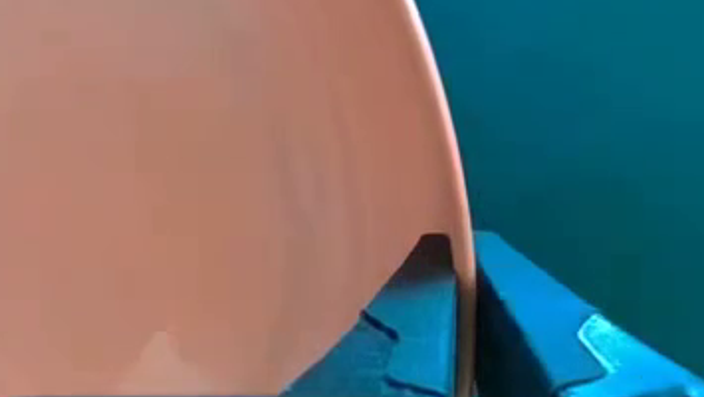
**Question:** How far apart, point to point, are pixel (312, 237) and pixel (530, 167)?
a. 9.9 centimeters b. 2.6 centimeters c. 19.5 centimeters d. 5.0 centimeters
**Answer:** c. 19.5 centimeters

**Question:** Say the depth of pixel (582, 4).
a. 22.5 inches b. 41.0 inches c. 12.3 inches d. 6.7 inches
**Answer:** c. 12.3 inches

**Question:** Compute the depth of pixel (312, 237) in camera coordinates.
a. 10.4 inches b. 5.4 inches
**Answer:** b. 5.4 inches

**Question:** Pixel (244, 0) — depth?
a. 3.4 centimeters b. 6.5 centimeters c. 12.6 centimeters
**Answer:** c. 12.6 centimeters

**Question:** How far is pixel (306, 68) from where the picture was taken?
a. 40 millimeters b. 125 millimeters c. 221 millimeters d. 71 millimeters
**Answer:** b. 125 millimeters

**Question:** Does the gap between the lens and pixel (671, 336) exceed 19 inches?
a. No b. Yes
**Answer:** a. No

